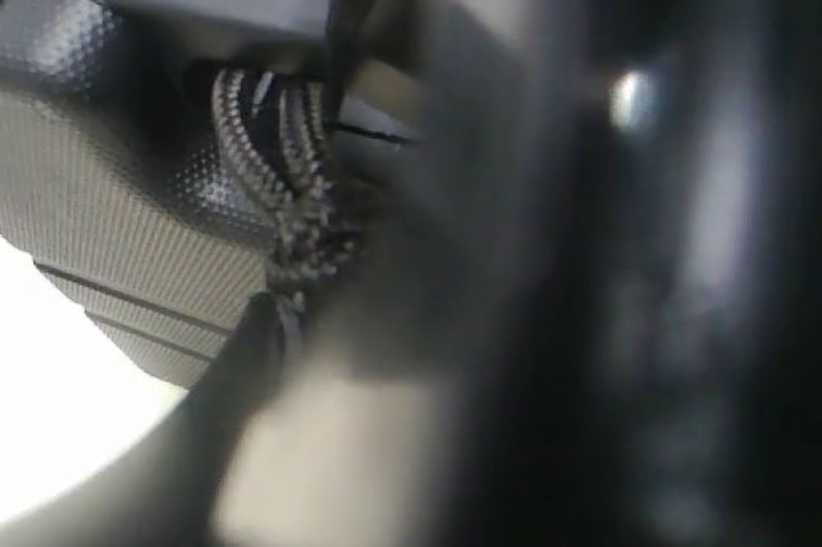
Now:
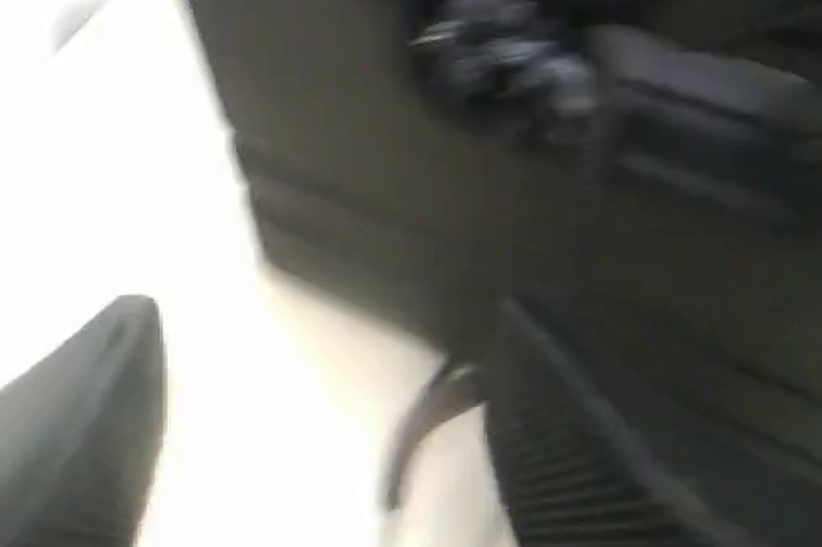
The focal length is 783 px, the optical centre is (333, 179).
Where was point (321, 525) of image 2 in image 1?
out of view
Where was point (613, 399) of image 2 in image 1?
on the gripper
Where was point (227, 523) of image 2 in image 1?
out of view
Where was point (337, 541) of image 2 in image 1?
out of view
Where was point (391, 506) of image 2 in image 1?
out of view
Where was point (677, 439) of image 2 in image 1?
on the gripper
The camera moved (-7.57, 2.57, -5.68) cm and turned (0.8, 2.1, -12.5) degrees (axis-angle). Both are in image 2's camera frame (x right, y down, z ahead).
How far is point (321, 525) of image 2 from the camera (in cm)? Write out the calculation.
Same point in image 1: out of view, so can't triangulate
Depth ≈ 33.2 cm
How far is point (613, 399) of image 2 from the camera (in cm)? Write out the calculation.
Same point in image 1: it moves with the camera, so can't triangulate
Depth ≈ 9.2 cm
